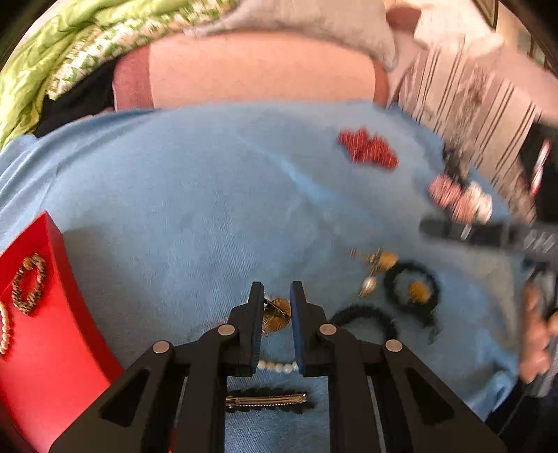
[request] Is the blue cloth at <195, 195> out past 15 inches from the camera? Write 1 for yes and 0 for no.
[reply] 0
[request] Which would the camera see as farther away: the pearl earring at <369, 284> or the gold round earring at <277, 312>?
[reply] The pearl earring.
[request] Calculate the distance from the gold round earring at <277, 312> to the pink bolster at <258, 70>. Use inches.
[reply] 19.7 inches.
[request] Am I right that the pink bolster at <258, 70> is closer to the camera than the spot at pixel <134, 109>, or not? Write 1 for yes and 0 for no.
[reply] 0
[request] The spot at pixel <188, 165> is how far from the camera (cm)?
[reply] 22.8 centimeters.
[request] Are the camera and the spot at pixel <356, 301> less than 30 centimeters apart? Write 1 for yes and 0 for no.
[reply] 1
